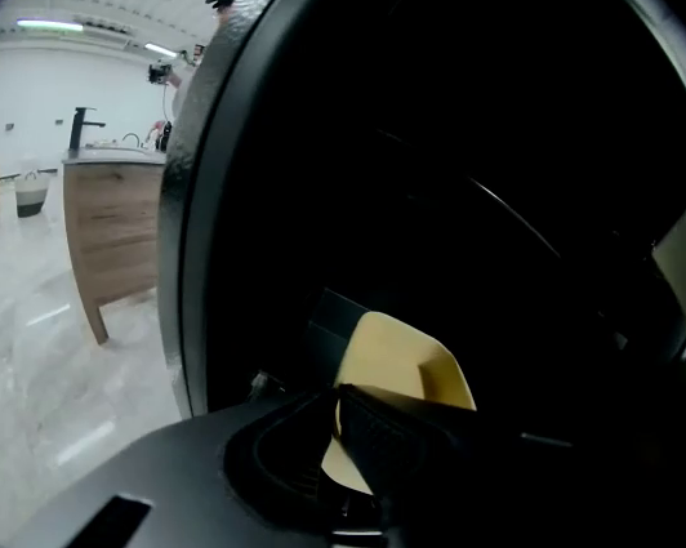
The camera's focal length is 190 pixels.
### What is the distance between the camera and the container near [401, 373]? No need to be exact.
Approximately 7 in.

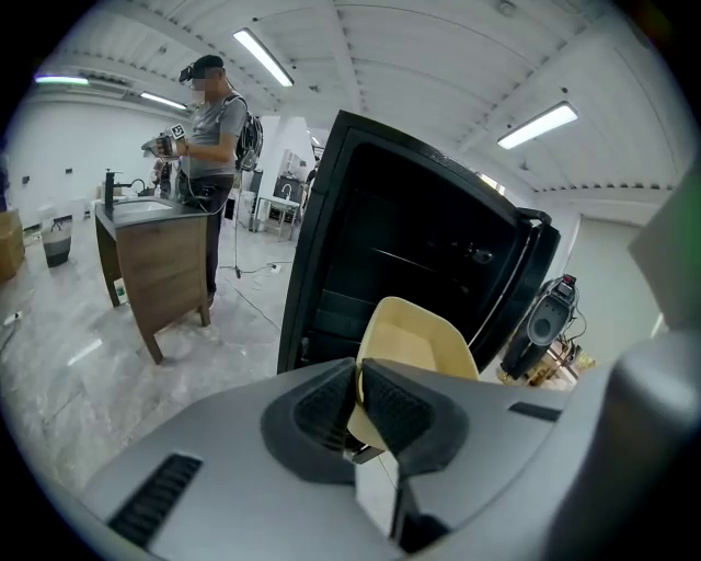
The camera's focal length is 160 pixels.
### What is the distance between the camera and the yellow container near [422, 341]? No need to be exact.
Approximately 8 in.

